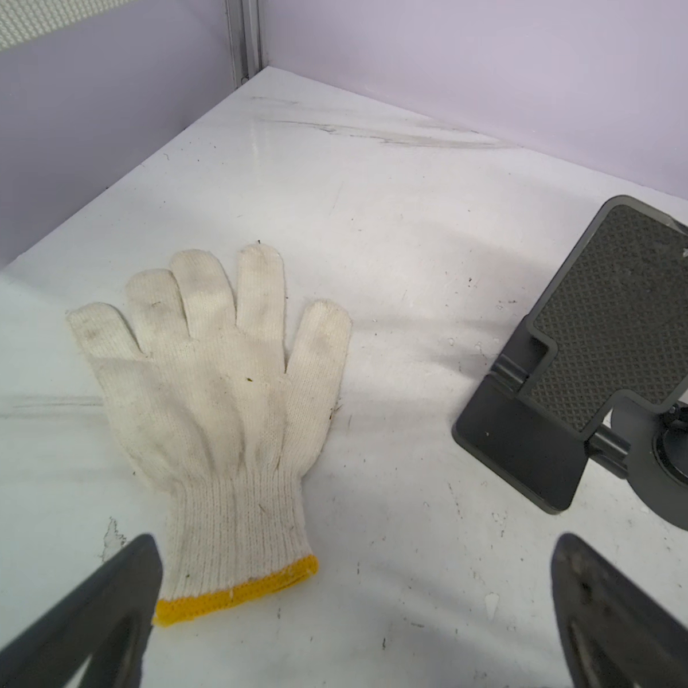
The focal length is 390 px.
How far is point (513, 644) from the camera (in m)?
0.17
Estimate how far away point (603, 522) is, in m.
0.21
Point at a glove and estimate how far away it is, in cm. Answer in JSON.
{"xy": [217, 417], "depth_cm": 20.7}
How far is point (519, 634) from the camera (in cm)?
17.5
